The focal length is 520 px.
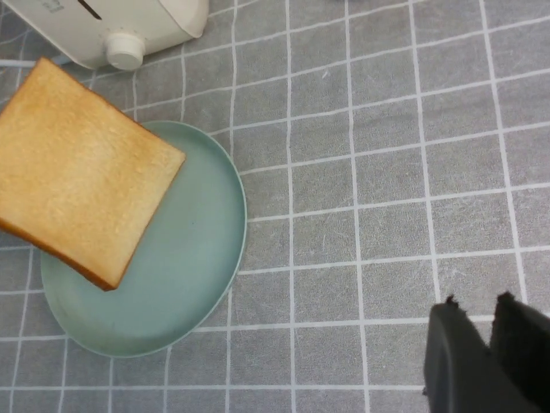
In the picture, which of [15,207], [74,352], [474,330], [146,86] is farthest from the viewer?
[146,86]

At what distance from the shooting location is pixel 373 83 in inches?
15.39

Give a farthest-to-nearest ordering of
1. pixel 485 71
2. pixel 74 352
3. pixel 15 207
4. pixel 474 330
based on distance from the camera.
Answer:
pixel 74 352, pixel 485 71, pixel 15 207, pixel 474 330

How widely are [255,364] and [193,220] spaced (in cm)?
12.3

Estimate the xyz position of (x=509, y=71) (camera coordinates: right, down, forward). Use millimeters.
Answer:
(158, -91, 355)

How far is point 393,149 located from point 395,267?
84 mm

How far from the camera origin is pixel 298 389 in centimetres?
34.4

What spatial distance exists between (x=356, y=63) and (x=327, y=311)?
7.45 inches

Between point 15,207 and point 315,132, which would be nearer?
point 15,207

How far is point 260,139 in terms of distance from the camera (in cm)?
41.2

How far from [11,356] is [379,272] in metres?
0.321

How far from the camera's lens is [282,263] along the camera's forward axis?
0.375 m

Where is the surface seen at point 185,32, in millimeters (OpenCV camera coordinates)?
(-74, -144, 433)

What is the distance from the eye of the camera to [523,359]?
0.300 feet

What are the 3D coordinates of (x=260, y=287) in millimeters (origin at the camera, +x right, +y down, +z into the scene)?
(-11, 59, 376)

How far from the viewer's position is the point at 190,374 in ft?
1.235

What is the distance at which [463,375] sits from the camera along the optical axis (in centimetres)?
8.5

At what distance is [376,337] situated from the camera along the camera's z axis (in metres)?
0.335

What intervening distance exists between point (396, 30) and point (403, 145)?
9.5 cm

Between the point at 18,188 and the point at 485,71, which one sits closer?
the point at 18,188

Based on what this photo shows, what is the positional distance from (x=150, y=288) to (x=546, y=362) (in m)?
0.356

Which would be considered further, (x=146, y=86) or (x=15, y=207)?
(x=146, y=86)

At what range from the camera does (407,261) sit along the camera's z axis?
1.122ft
